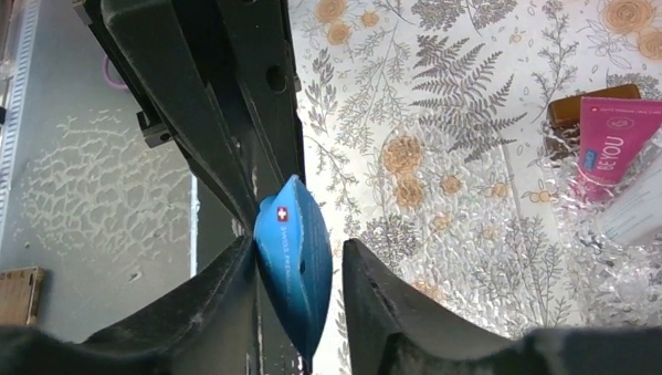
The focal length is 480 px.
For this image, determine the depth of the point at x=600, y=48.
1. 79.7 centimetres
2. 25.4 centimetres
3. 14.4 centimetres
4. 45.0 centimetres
4. 45.0 centimetres
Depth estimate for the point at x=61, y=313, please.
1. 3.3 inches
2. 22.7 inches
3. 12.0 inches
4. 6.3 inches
2. 22.7 inches
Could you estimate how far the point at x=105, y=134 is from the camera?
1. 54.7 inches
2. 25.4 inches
2. 25.4 inches
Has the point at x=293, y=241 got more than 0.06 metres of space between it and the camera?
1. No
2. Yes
2. Yes
